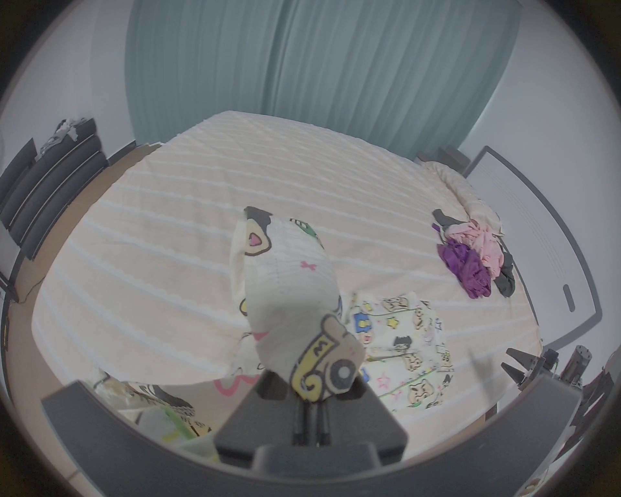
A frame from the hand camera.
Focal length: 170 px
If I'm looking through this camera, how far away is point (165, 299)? roughly 0.217 meters
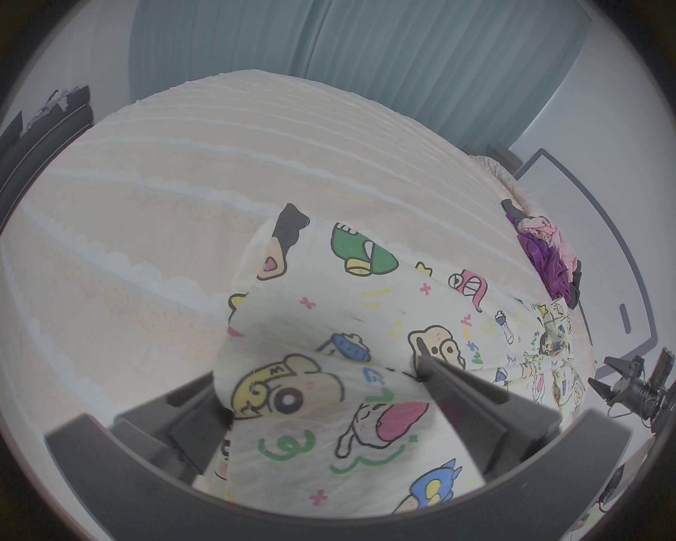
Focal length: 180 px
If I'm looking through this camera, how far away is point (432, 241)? roughly 0.176 meters
